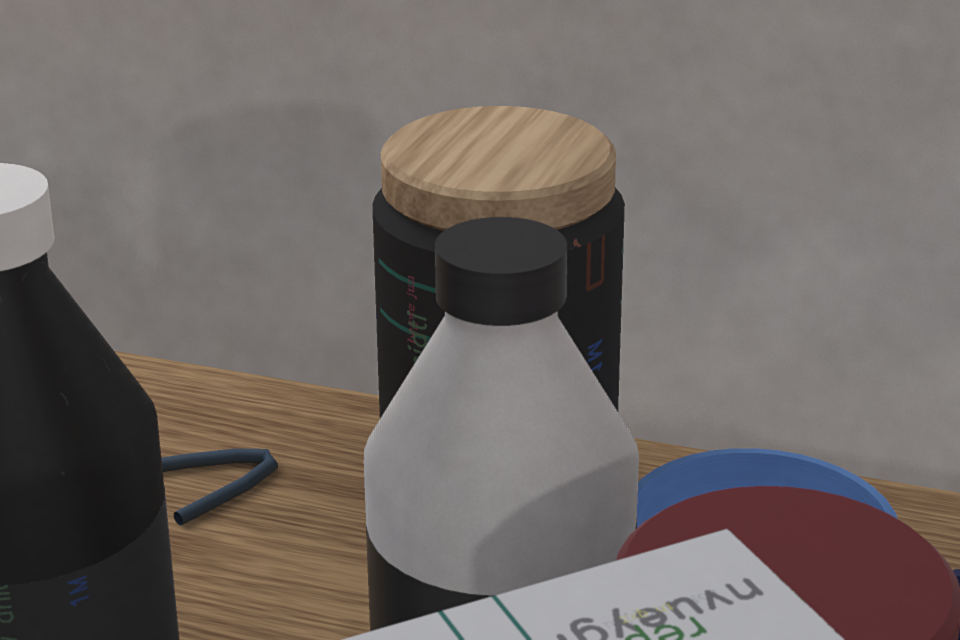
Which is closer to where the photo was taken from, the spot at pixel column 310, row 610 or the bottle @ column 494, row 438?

the bottle @ column 494, row 438

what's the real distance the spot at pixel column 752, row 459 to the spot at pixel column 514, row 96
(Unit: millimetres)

approx. 280 mm

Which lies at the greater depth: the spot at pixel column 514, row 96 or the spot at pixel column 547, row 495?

the spot at pixel column 514, row 96

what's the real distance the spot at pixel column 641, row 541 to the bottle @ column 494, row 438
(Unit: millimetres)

approx. 61 mm

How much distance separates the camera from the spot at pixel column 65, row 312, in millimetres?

approx. 427 mm

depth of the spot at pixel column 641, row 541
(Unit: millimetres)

approx. 380 mm

